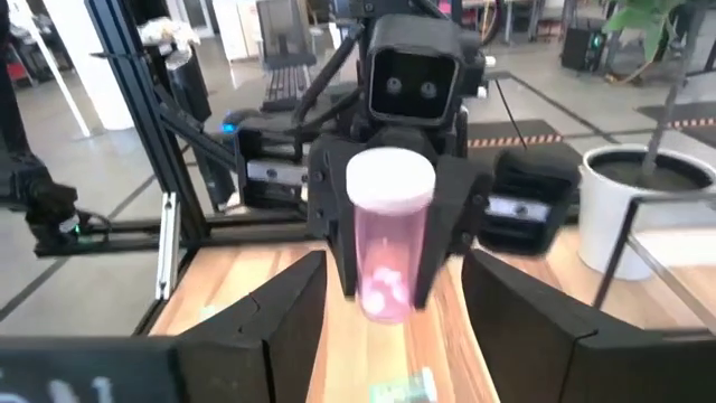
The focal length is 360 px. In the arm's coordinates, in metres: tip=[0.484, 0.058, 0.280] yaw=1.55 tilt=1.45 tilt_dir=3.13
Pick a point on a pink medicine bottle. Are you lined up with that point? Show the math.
Pink medicine bottle: pixel (388, 171)
Where the gripper would land if lowered straight down: (397, 265)
Error right in the image ≈ 0.000 m
Error up in the image ≈ 0.012 m
Image right, in the arm's axes = (cos(yaw), sin(yaw)) = (cos(1.55), sin(1.55)) = (0.021, 1.000)
Image up, in the arm's axes = (-sin(yaw), cos(yaw)) = (-1.000, 0.021)
Move = error right · image right + error up · image up = 0.000 · (0.021, 1.000) + 0.012 · (-1.000, 0.021) = (-0.012, 0.000) m
New position = tip + move = (0.484, 0.058) + (-0.012, 0.000) = (0.472, 0.058) m
Length of the move = √((-0.012)² + 0.000²) = 0.012 m
Lined up (within 0.02 m)? 0.012 < 0.02, so yes
